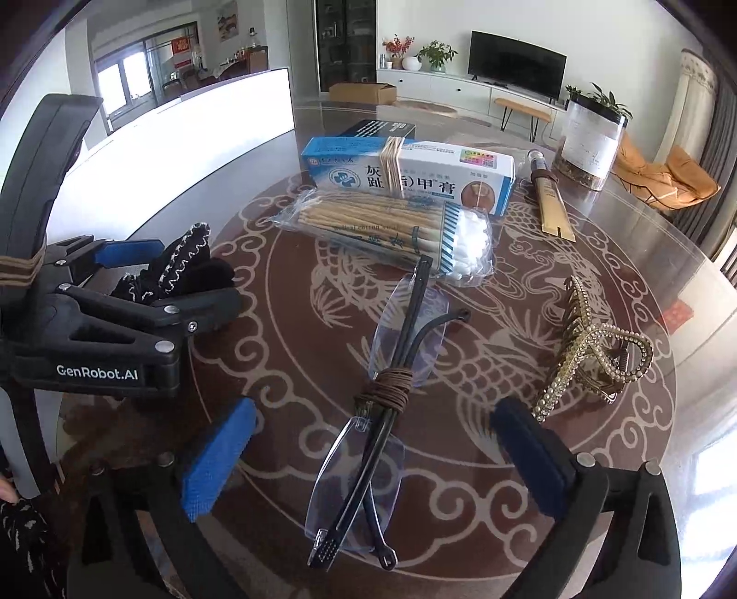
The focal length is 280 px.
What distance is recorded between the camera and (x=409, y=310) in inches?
4.30

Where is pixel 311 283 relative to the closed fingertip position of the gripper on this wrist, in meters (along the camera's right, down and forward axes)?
(-0.035, -0.055, 0.025)

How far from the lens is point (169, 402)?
4.35 inches

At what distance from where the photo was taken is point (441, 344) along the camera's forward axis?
0.431 ft

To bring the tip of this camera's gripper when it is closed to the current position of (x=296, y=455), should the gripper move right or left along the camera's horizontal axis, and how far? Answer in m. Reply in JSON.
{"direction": "left", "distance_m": 0.032}

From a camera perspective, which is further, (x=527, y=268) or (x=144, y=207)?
(x=144, y=207)

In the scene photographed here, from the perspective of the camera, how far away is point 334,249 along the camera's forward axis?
0.559ft

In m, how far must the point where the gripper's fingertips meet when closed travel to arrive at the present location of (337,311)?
0.045

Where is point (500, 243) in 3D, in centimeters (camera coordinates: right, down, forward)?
(8.7, -5.1, 17.7)

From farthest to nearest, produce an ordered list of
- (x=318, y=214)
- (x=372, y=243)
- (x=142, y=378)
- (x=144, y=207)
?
(x=144, y=207), (x=318, y=214), (x=372, y=243), (x=142, y=378)

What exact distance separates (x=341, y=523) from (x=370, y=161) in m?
0.186

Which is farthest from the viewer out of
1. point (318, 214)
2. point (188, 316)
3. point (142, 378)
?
point (318, 214)

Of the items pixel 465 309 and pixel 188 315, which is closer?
pixel 188 315

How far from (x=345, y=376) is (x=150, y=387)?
82mm

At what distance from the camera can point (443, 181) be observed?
0.522ft

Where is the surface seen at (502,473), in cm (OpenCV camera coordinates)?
(5.3, 6.4, 9.5)

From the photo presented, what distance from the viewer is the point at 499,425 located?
0.094m

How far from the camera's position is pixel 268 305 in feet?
0.476

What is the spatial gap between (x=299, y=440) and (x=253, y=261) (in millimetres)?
114

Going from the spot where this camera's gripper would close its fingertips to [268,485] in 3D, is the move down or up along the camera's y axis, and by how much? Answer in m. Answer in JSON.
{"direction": "down", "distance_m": 0.031}

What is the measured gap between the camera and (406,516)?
0.287ft

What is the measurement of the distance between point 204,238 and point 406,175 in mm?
125

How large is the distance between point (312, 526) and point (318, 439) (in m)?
0.037

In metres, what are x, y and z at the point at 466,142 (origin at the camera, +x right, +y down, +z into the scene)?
(0.108, -0.202, 0.271)

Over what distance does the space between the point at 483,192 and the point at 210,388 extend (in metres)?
0.188

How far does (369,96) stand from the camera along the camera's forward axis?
6.759ft

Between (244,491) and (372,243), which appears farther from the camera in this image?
(372,243)
